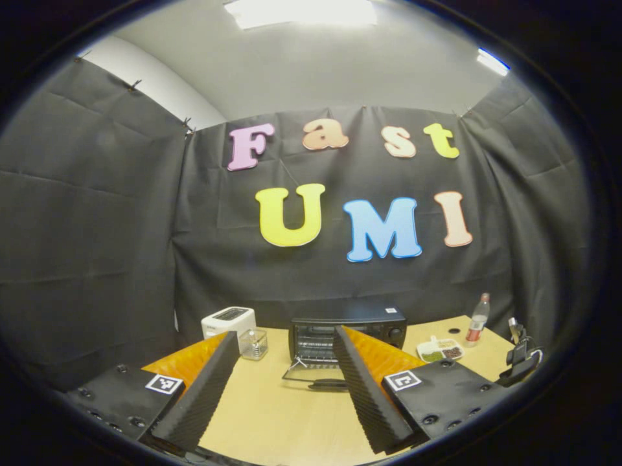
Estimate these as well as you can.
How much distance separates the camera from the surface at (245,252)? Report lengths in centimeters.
98.5 cm

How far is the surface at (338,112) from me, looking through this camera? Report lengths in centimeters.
112.2 cm

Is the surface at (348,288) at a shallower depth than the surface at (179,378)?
No

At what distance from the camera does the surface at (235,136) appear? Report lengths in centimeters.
116.2 cm

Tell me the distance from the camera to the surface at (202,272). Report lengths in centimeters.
96.0 cm

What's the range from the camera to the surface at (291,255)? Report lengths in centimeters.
96.5 cm

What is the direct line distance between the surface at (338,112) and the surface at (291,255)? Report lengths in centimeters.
105.8 cm

